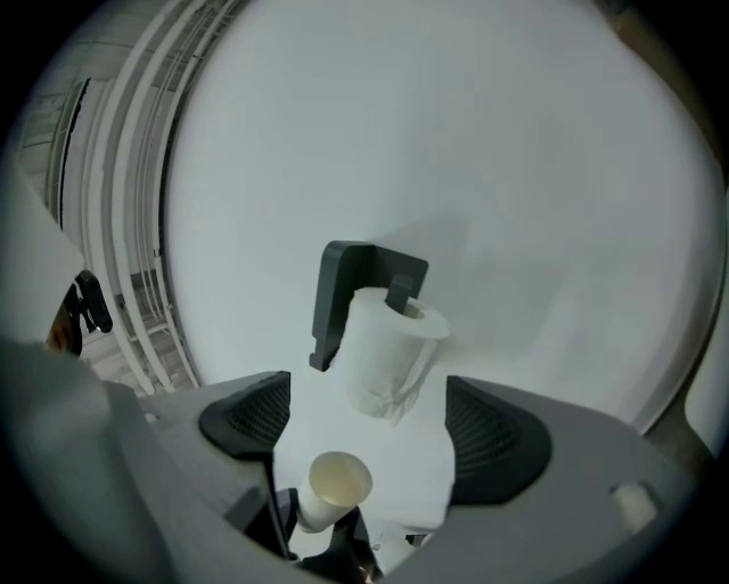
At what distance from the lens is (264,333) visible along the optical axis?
1.308 ft

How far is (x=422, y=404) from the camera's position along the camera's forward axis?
0.270 m

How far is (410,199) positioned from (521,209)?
0.141m

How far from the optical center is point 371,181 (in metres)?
0.216

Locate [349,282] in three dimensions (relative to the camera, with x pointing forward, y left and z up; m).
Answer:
(0.193, 0.022, 0.011)

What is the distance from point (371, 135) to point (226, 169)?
433 mm

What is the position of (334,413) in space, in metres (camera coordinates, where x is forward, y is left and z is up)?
(0.370, 0.085, -0.300)

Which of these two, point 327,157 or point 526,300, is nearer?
point 526,300

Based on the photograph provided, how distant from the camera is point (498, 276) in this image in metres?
0.187

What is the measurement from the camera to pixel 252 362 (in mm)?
476

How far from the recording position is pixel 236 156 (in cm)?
30.6

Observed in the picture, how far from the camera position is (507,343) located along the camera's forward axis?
195 mm

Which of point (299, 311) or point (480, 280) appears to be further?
point (299, 311)

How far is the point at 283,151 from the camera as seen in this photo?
25.4 centimetres

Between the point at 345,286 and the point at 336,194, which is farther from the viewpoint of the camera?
the point at 336,194

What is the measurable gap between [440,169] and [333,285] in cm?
19.5

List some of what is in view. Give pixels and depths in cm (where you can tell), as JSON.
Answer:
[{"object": "holder", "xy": [343, 291], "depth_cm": 18.7}, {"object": "tube", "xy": [332, 492]}, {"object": "roll", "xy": [390, 343]}]

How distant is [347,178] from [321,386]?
415 millimetres
